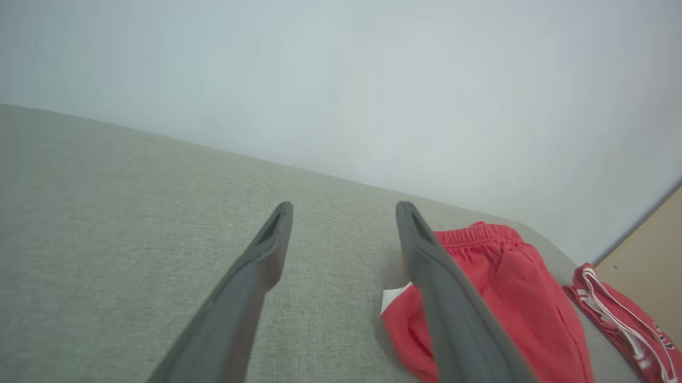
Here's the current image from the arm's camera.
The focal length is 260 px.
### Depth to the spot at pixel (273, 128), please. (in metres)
0.526 m

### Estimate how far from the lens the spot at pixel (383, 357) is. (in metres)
0.195 m

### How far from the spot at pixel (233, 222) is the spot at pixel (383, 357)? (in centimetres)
17.5 cm

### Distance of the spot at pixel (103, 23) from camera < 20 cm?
no

